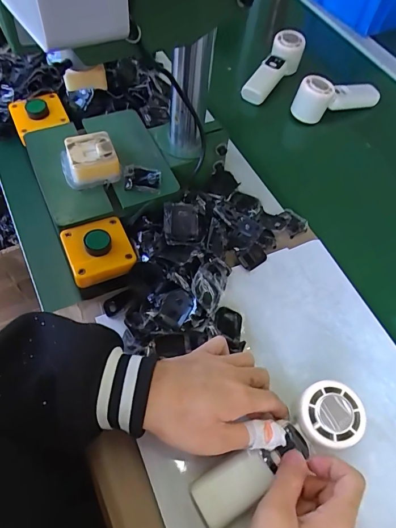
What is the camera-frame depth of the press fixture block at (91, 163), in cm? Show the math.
Edge pixels: (61, 166), (117, 156)
Actual size across the view ≈ 6.9 cm
Apparent size = √((117 − 61)² + (166 − 156)²) = 57 px
Focal length ≈ 370 px
Depth = focal length × actual size / apparent size = 370 × 6.9 / 57 = 44.8 cm
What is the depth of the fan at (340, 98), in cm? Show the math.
Edge pixels: (297, 89), (378, 102)
Actual size across the view ≈ 14.1 cm
Apparent size = √((378 − 297)² + (102 − 89)²) = 82 px
Depth = focal length × actual size / apparent size = 370 × 14.1 / 82 = 63.6 cm
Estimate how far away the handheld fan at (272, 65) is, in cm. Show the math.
Edge pixels: (299, 32), (252, 104)
Actual size across the view ≈ 15.6 cm
Apparent size = √((299 − 252)² + (104 − 32)²) = 86 px
Depth = focal length × actual size / apparent size = 370 × 15.6 / 86 = 67.1 cm
